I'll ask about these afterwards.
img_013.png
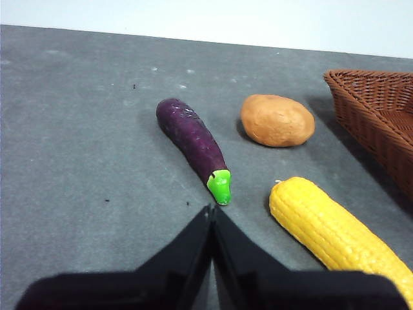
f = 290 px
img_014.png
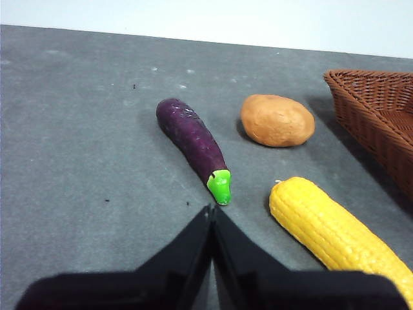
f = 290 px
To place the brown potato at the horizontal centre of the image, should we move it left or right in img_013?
left
